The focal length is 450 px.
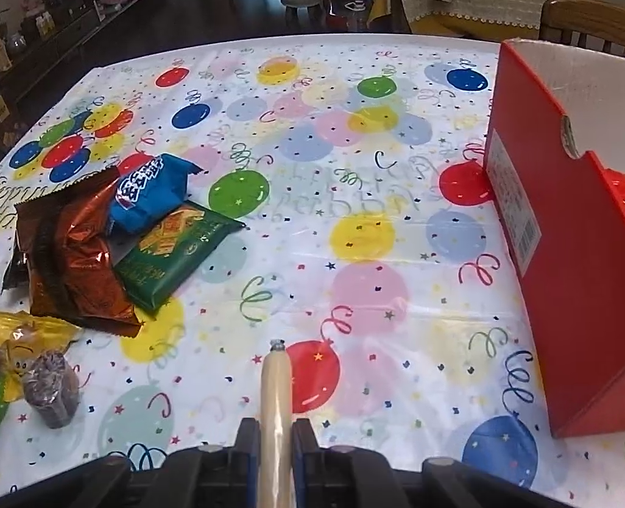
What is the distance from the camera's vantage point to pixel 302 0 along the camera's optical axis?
2562 millimetres

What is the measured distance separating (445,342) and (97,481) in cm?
19.9

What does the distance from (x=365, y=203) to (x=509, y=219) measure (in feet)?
0.324

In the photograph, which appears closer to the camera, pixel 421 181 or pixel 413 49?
pixel 421 181

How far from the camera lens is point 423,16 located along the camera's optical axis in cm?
174.5

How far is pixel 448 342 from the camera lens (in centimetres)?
23.5

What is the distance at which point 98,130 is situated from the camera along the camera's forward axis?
17.06 inches

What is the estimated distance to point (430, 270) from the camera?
0.883ft

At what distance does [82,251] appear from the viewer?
23.0 cm

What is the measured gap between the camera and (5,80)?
1.949 m

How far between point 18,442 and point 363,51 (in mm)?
503

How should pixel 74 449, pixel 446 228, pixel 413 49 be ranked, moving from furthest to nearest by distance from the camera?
1. pixel 413 49
2. pixel 446 228
3. pixel 74 449

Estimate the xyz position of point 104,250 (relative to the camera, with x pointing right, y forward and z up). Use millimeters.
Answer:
(-118, 241, 5)

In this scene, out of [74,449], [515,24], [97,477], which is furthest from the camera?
[515,24]

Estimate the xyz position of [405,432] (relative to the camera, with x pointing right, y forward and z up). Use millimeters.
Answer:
(46, 204, -84)

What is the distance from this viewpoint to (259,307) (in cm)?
26.0

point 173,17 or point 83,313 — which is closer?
point 83,313

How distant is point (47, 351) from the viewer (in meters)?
0.219

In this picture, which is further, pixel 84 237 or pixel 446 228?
pixel 446 228

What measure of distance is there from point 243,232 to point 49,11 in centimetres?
318.0

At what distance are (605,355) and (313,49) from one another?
465 mm

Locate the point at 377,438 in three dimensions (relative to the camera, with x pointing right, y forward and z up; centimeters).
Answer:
(3.2, 20.3, -8.7)

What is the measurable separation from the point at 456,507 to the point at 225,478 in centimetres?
5.1
